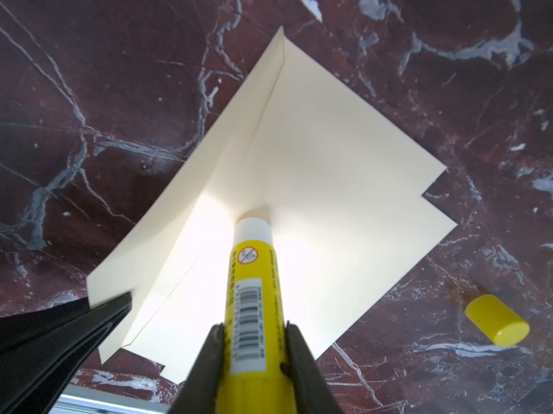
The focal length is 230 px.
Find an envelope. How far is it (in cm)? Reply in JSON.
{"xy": [321, 161], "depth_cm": 12.9}
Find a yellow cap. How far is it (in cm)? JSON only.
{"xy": [497, 321], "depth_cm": 17.1}
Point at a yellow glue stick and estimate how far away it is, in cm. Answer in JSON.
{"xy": [252, 280], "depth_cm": 9.8}
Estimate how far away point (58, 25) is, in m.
0.097
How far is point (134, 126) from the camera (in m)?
0.115
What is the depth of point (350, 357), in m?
0.208
